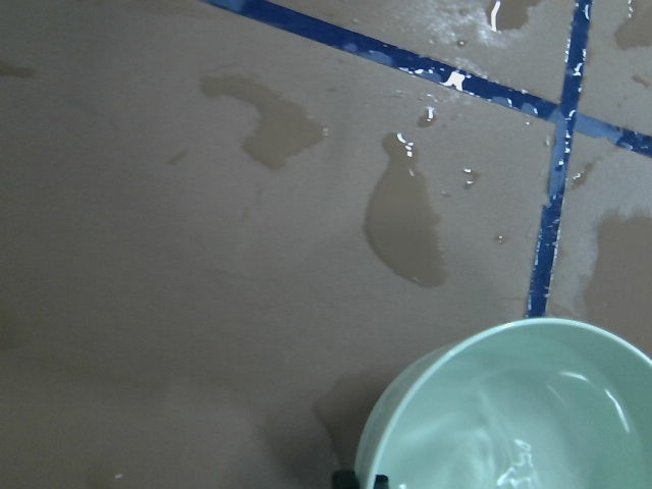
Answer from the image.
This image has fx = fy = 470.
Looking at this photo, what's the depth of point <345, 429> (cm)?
19.4 cm

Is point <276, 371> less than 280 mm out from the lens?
yes

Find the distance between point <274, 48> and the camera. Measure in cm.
19.8 cm

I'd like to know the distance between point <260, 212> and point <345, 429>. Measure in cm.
9.5 cm

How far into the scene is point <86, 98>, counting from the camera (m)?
0.180 m

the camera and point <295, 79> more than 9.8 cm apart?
yes

